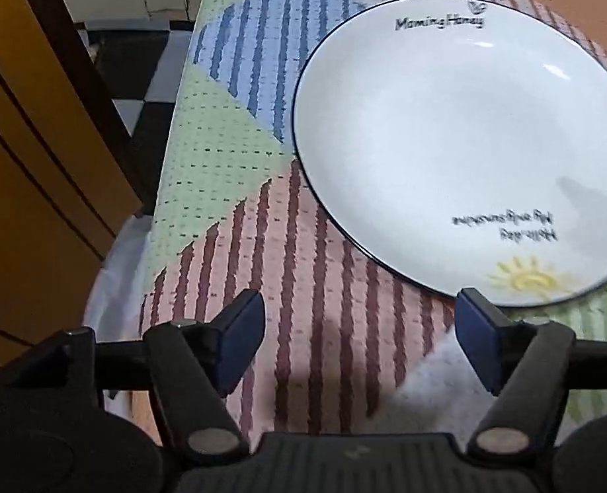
Prompt: closest to cam between the surface at (34, 144) and the surface at (143, 18)? Reply in plain English.
Response: Going with the surface at (34, 144).

Prompt: Farther one, the surface at (451, 271) or the surface at (231, 164)? Reply in plain English.
Response: The surface at (231, 164), by depth.

Prompt: nearer the camera? the surface at (466, 158) or the surface at (590, 289)
Reply in plain English.
Response: The surface at (590, 289).

Prompt: Let me know the depth of the surface at (122, 269). Reply in plain English.
Response: The surface at (122, 269) sits about 0.543 meters away.

Prompt: how far between the surface at (451, 271) and the surface at (34, 144)
Reply in plain English.
Response: Just about 0.360 meters.

